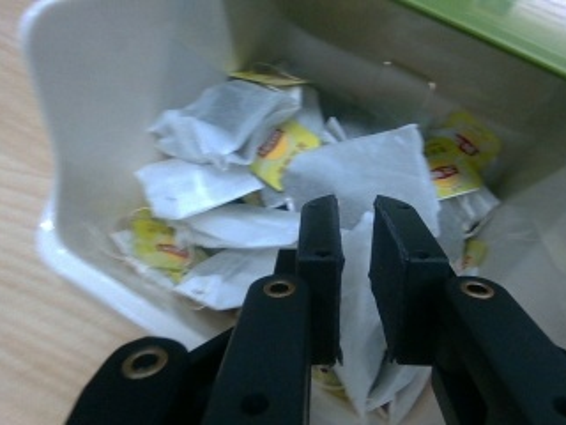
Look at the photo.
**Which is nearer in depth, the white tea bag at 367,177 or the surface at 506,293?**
The surface at 506,293

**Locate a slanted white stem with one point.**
I don't see the slanted white stem anywhere in the frame.

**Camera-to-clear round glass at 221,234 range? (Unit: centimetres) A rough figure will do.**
I don't see a clear round glass.

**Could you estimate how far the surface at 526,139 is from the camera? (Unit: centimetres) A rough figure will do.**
16cm

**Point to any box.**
101,107

